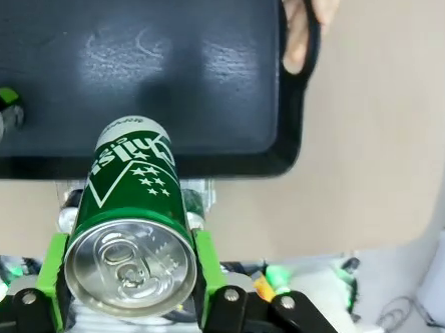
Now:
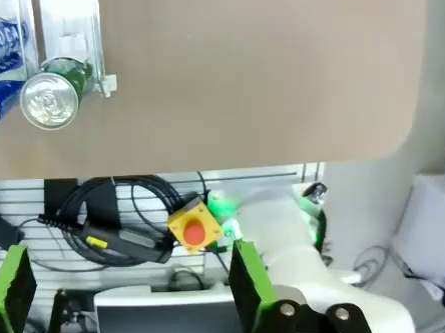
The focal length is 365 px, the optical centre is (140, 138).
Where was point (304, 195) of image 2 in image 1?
[341, 267]
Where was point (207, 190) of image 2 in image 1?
[266, 264]
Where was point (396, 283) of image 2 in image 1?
[418, 331]
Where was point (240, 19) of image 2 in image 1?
[309, 151]
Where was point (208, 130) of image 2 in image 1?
[278, 230]
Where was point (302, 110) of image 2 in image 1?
[347, 213]
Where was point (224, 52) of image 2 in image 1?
[295, 175]
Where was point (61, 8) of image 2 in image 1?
hidden
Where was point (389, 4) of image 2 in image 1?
[420, 129]
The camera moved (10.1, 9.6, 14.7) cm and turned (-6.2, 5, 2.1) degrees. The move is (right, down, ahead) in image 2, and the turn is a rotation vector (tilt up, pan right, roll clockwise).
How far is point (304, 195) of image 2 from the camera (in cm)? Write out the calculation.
In image 1: (341, 267)
Lens distortion: too large to triangulate
Estimated depth ≈ 67.0 cm
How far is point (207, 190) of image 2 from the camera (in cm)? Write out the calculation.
In image 1: (266, 264)
Lens distortion: too large to triangulate
Estimated depth ≈ 67.5 cm
